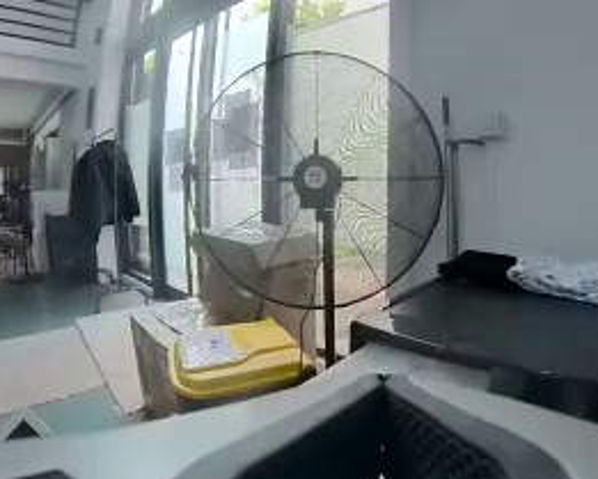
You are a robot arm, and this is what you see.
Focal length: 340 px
Does the camera see the spot at x=72, y=232 at a greater distance than the spot at x=564, y=85? Answer yes or no.
yes
Which one is closer to the lens, the spot at x=124, y=303 or the spot at x=576, y=340, in this image?
spot at x=576, y=340
Depth estimate for the spot at x=221, y=12, please. Report lengths in metres. Leave out the unit.
2.44
Need to know the nearer one: the spot at x=285, y=271 or the spot at x=83, y=303.
spot at x=285, y=271
Length of the straight line joining the spot at x=72, y=232 and the spot at x=221, y=12 in metres? Leave out the unit.
2.53
